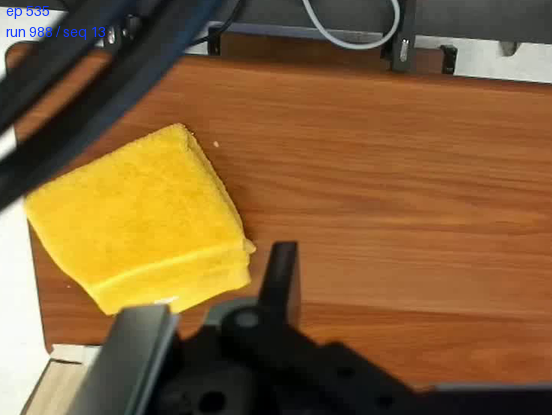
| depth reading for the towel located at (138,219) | 0.545 metres |
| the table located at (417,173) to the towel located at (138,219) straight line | 0.265 metres |
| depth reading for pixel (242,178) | 0.553 metres |
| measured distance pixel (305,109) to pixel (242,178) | 0.093 metres |
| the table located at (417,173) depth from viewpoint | 0.526 metres |
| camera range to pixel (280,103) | 0.518 metres |
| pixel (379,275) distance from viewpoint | 0.576 metres |
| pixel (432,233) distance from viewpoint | 0.549 metres |
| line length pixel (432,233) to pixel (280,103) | 0.198 metres |
